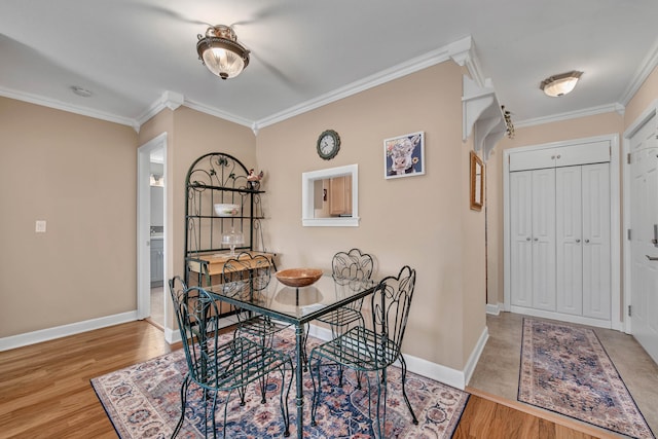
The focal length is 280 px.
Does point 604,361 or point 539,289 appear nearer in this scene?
point 604,361

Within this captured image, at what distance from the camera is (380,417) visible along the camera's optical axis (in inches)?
67.7

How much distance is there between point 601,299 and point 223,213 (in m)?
4.38

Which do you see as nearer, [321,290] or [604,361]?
[321,290]

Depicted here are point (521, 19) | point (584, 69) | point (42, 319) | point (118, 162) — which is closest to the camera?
point (521, 19)

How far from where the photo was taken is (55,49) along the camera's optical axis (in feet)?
6.89

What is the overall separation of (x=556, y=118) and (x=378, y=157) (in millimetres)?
2580

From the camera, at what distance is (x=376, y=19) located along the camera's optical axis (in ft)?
5.93

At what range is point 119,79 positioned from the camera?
2541 mm

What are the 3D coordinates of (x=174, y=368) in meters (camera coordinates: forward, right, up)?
(2.28, -1.27, -1.23)

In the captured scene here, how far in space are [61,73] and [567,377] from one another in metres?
4.88

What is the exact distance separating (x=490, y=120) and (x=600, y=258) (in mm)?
2305

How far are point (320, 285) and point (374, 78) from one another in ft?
6.06

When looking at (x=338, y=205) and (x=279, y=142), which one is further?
(x=338, y=205)

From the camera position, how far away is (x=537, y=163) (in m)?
3.51

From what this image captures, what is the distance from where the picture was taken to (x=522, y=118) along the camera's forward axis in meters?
3.46

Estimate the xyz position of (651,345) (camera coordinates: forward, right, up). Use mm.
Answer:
(2445, 2838, -1113)

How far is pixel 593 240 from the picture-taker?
10.5 feet

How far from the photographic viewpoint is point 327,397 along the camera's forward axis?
190cm

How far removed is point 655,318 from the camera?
7.75ft

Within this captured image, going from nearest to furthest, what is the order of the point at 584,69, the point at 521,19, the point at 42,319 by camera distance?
the point at 521,19, the point at 584,69, the point at 42,319

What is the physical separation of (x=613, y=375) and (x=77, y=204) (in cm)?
533

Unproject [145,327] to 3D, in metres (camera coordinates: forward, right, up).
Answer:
(3.25, -2.15, -1.26)
